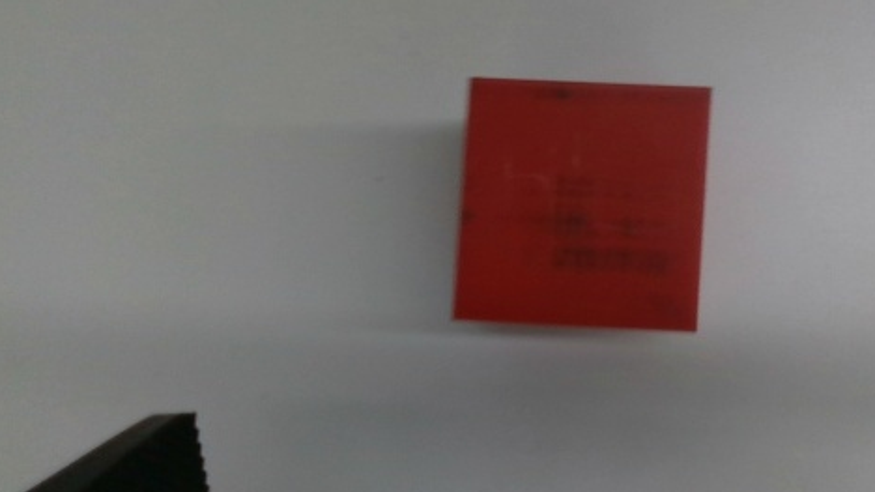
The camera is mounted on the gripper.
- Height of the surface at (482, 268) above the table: 2.1 inches
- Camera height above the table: 8.8 inches
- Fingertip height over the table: 4.0 inches
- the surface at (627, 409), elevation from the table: 0.0 inches
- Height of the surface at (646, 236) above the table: 2.1 inches
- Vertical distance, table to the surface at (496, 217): 2.1 inches
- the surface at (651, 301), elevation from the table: 2.1 inches
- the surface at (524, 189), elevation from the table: 2.1 inches
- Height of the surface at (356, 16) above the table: 0.0 inches
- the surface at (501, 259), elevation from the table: 2.1 inches
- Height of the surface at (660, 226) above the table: 2.1 inches
